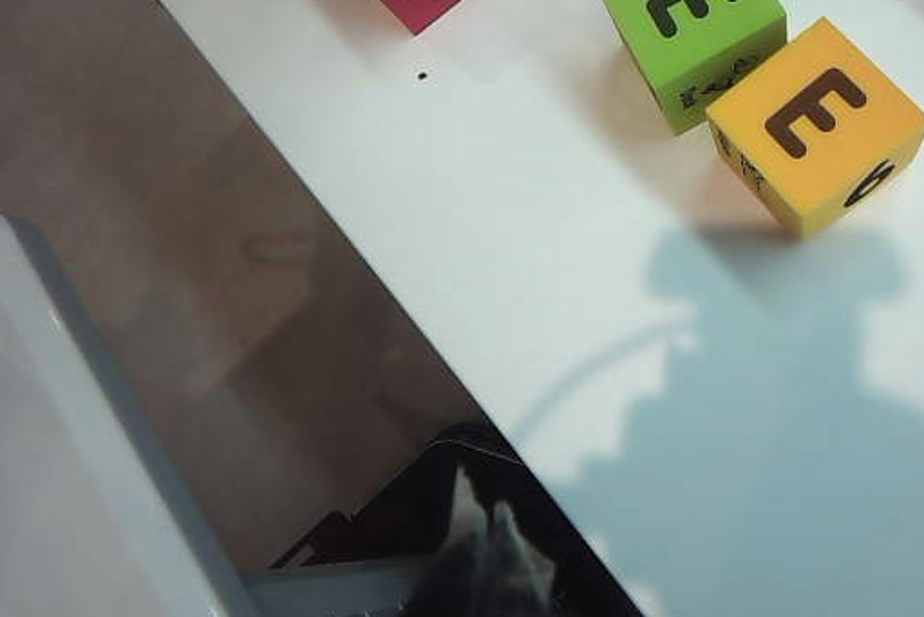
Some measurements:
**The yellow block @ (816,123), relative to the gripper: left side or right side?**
Right, judging by the image.

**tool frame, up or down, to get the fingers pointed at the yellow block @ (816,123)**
Shift down.

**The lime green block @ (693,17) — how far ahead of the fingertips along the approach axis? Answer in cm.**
Approx. 22.0 centimetres.

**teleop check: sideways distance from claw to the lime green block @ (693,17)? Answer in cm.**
Something like 5.0 centimetres right.

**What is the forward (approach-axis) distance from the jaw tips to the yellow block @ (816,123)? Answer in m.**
The yellow block @ (816,123): 0.182 metres.

